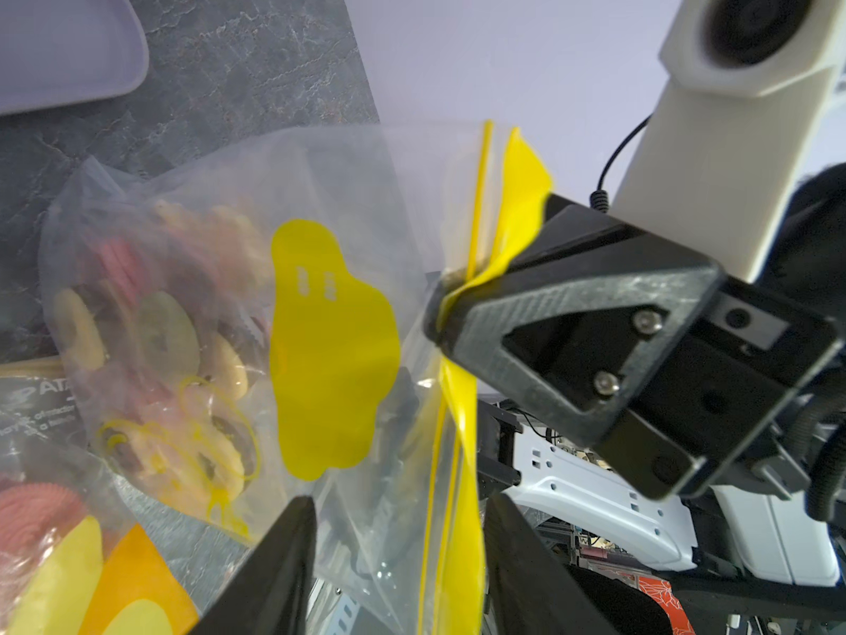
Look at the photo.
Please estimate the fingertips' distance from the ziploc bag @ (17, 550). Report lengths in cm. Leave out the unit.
13.6
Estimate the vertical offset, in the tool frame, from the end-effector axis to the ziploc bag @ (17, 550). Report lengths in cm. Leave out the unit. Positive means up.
-3.6
